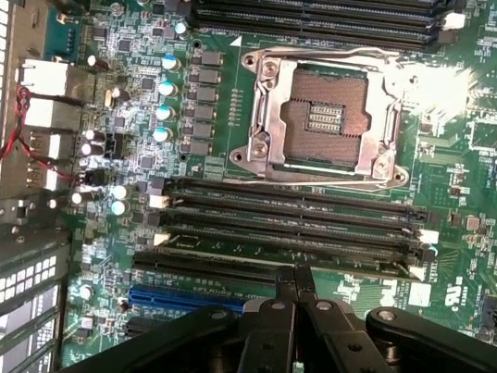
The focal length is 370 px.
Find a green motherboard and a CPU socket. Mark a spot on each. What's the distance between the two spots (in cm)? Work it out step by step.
Green motherboard: pixel (478, 116), depth ~ 20.4 cm
CPU socket: pixel (326, 120), depth ~ 20.8 cm
Gap in the image plane ~ 8.6 cm
Depth gap = 20.8 - 20.4 = 0.4 cm
Straight-line distance = sqrt(gap in the image plane**2 + depth gap**2) = sqrt(8.6**2 + 0.4**2) = 8.6 cm
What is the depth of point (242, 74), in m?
0.211
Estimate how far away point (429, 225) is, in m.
0.205
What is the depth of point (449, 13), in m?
0.189
